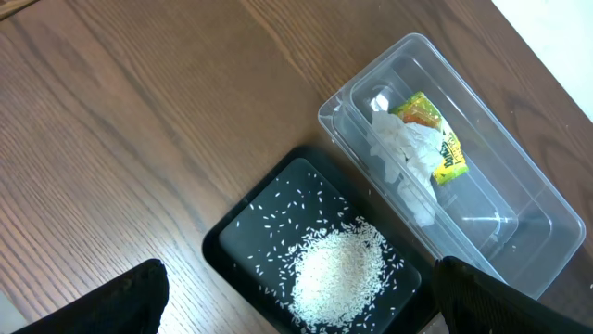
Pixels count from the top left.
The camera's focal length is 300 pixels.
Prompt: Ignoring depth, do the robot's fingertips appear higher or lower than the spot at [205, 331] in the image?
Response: higher

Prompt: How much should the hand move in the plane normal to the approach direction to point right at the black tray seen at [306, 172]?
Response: right: 1.1 cm, down: 11.5 cm

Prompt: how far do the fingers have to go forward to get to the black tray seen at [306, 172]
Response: 29.7 cm

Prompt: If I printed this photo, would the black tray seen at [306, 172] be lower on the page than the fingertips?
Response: no

